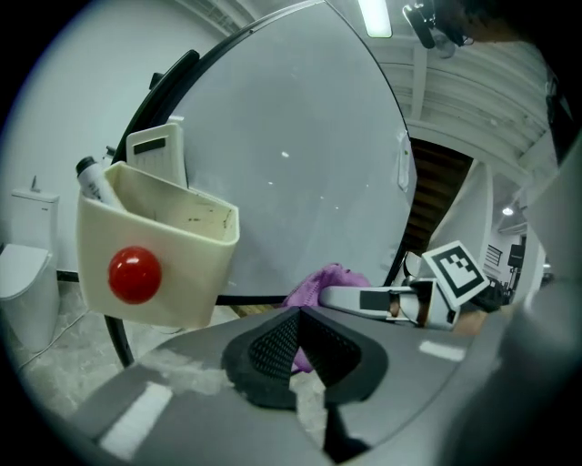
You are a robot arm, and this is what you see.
depth to point (305, 108) (centimetres): 19.7
point (265, 179)/point (358, 136) farther from lens: point (358, 136)
point (200, 140) distance from point (285, 288) (centimetres): 30.6
